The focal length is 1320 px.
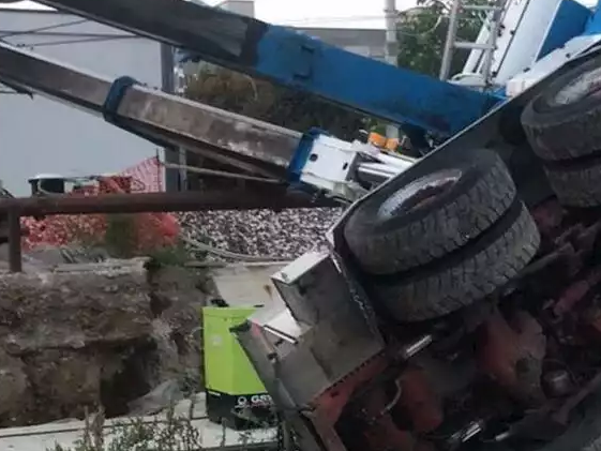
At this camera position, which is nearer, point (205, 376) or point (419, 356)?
point (419, 356)

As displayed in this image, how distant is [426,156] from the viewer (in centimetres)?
531

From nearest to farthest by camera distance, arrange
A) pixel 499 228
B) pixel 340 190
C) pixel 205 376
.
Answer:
1. pixel 499 228
2. pixel 340 190
3. pixel 205 376

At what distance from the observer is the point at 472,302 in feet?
16.0

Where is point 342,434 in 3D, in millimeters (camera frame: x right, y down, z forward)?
(165, 821, 5206)

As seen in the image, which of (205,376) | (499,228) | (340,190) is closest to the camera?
(499,228)

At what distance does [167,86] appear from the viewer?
980 inches

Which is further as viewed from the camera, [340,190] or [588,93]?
[340,190]

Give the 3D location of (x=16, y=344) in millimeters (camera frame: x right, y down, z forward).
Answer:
(-1852, 775, 8683)

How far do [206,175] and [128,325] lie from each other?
1.60 m

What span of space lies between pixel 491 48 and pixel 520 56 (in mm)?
451

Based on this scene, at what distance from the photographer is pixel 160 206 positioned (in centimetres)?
730

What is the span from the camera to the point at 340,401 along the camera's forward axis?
499cm

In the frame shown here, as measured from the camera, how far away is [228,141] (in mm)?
6822

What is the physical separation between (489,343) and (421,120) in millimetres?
1711

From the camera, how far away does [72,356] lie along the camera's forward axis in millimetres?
8873

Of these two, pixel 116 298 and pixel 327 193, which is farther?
pixel 116 298

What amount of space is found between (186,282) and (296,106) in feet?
36.6

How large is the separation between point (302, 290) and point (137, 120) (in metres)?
2.57

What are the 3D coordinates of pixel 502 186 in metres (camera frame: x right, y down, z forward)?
(0.74, -0.14, 4.81)

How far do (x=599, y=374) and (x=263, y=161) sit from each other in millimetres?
2116

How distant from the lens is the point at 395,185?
515 centimetres

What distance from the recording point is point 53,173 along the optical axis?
91.8 ft
